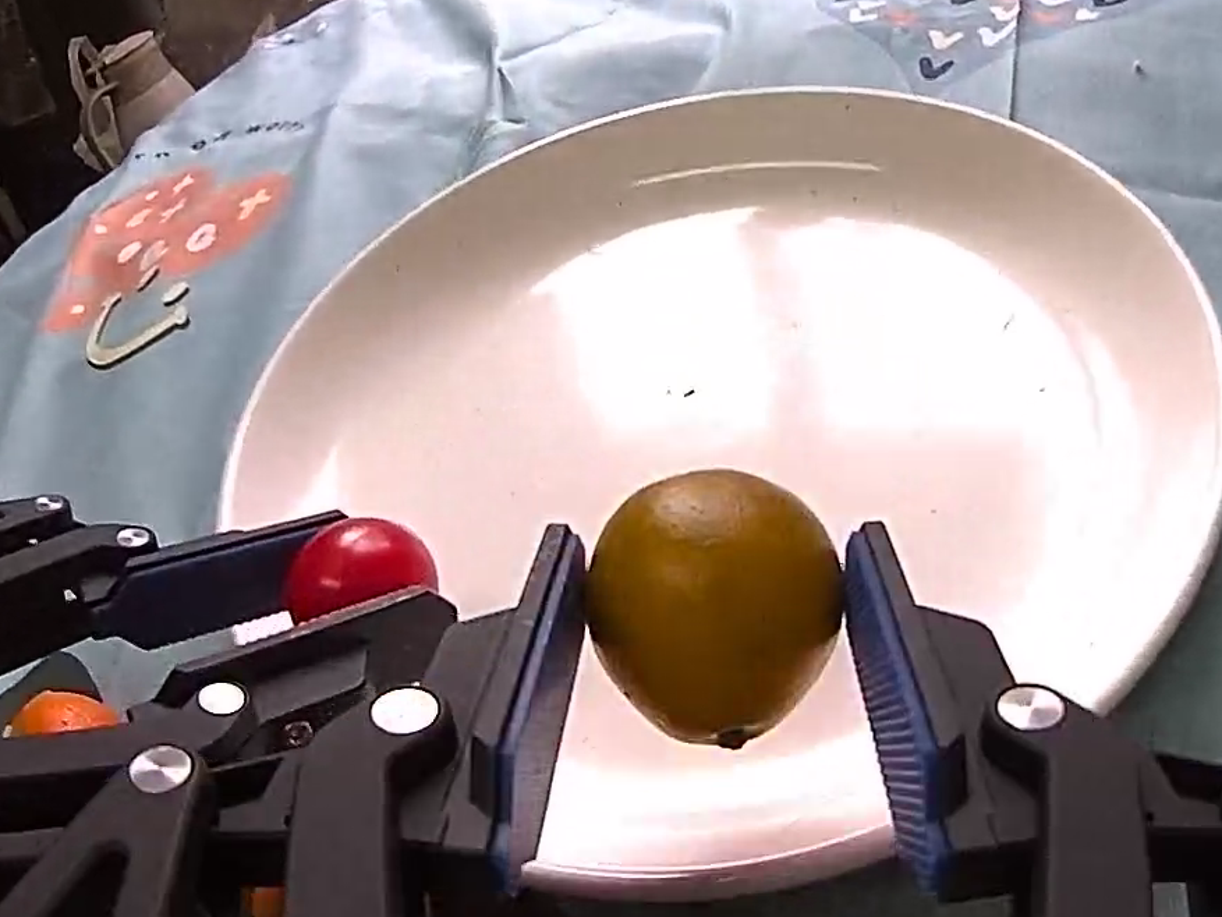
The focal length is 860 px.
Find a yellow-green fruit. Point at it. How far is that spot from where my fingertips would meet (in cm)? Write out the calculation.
Where the fingertips would meet: pixel (729, 567), depth ≈ 12.9 cm
Yellow-green fruit: pixel (714, 581), depth ≈ 10.9 cm
Forward = object depth - fingertip depth = 10.9 - 12.9 = -2.0 cm
Right of the fingertips ≈ -0.2 cm
Down from the fingertips ≈ -0.4 cm
Total distance = √(forward² + right² + down²) = √((-2.0)² + (-0.2)² + (-0.4)²) = 2.0 cm
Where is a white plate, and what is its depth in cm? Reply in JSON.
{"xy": [891, 305], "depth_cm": 24.0}
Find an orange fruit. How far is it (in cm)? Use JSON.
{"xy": [48, 714], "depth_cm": 15.3}
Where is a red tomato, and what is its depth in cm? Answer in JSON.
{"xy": [365, 556], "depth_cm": 14.3}
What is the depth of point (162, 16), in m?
1.281
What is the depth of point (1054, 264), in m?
0.227
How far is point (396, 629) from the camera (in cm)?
13.0
